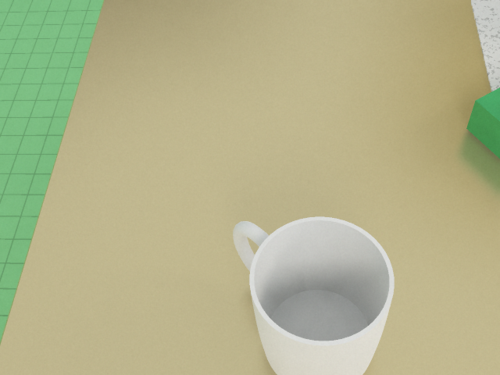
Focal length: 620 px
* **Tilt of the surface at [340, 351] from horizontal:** 90°
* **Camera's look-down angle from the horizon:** 54°
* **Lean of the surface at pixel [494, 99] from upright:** 90°
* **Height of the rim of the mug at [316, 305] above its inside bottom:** 9.1cm
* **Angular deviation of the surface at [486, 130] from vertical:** 0°
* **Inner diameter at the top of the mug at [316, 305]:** 8.0cm
